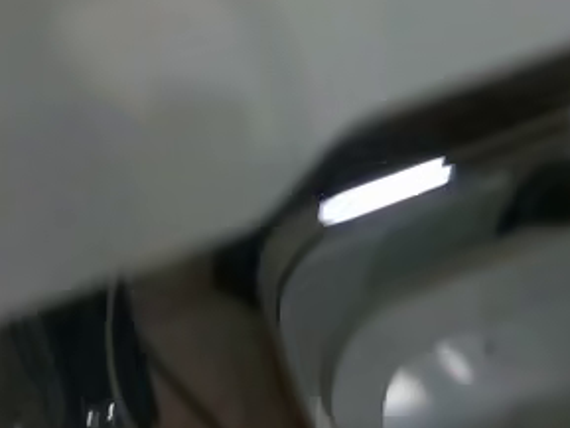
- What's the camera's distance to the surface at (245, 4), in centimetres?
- around 41.9 centimetres
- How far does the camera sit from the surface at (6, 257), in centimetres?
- around 42.1 centimetres
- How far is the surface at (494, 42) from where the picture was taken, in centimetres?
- around 44.3 centimetres
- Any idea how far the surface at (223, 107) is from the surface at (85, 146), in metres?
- around 0.049 metres
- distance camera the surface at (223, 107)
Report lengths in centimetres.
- around 42.5 centimetres
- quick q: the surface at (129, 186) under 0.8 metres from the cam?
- yes
